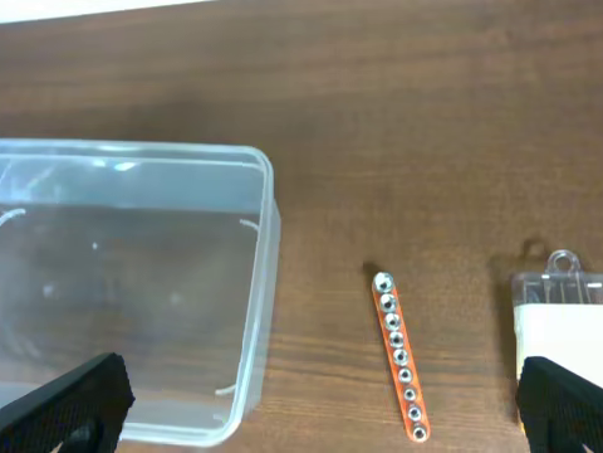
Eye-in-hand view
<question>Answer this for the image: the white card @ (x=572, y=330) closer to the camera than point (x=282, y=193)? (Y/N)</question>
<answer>Y</answer>
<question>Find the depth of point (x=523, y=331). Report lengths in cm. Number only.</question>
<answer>27.4</answer>
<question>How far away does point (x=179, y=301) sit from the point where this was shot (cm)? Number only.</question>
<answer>36.2</answer>
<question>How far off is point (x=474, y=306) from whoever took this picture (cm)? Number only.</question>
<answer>31.0</answer>
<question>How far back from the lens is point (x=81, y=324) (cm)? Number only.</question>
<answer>37.4</answer>
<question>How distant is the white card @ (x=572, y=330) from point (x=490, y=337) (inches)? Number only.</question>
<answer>2.2</answer>
